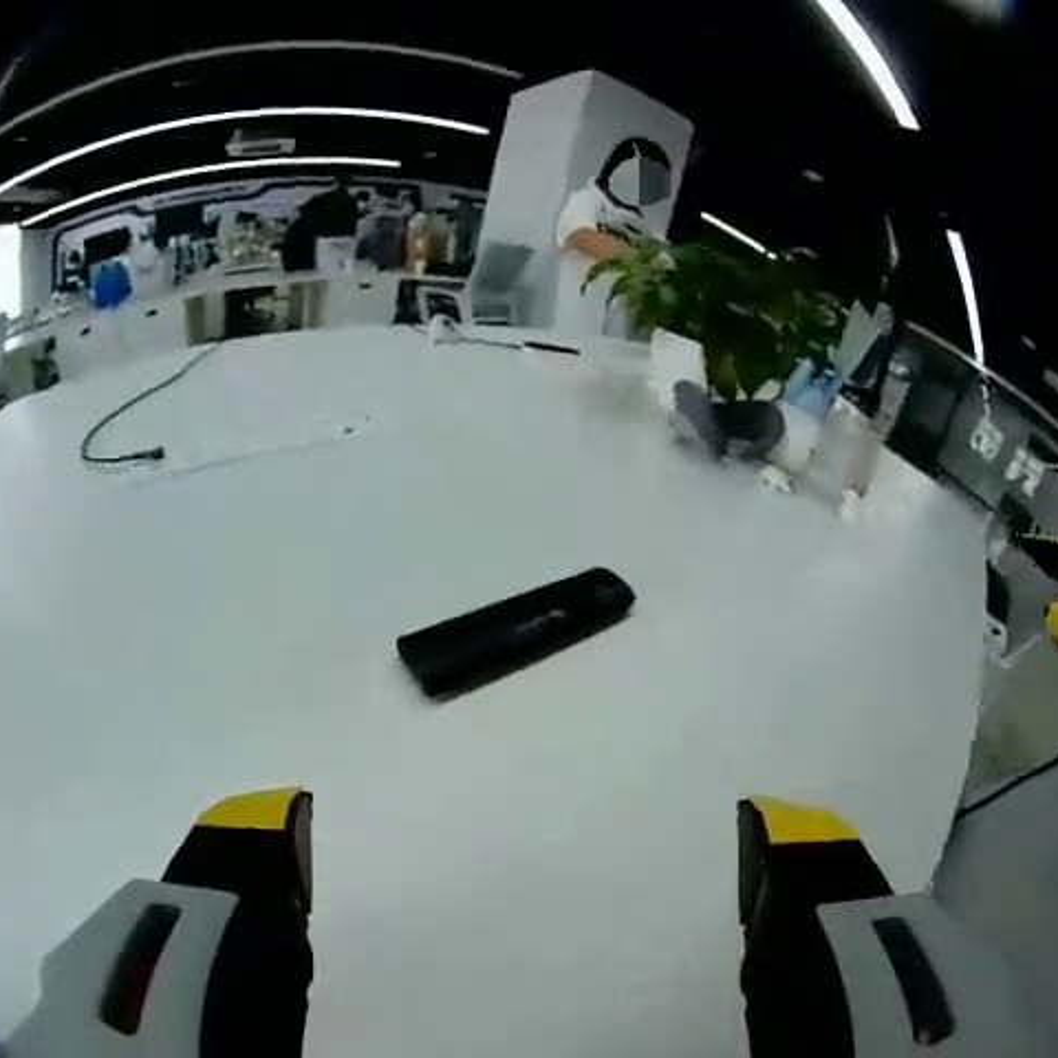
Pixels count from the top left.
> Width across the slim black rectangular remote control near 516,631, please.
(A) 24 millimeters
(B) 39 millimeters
B
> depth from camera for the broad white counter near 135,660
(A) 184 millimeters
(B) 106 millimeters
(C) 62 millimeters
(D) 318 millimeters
A
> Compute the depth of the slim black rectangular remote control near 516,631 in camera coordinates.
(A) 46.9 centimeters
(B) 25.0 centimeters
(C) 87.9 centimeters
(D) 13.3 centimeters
B
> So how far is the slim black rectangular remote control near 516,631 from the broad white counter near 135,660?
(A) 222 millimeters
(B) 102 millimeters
A
